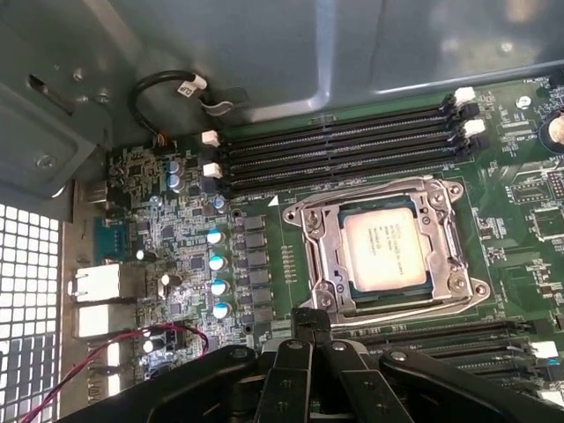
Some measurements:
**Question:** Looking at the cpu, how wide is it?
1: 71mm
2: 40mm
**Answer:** 2: 40mm

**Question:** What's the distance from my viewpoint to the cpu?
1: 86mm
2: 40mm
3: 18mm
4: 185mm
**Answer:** 4: 185mm

